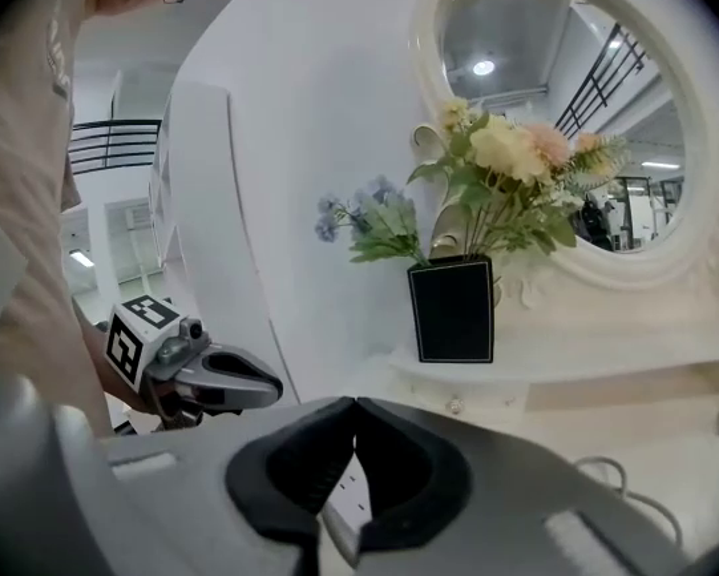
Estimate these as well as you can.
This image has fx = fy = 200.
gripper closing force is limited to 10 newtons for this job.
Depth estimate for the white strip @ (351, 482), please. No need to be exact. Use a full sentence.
The distance from the camera to the white strip @ (351, 482) comes out to 7 inches.
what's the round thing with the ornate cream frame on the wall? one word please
mirror
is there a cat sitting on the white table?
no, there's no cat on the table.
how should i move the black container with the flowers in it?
hold it by its sides and keep it upright
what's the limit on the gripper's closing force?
10 newtons
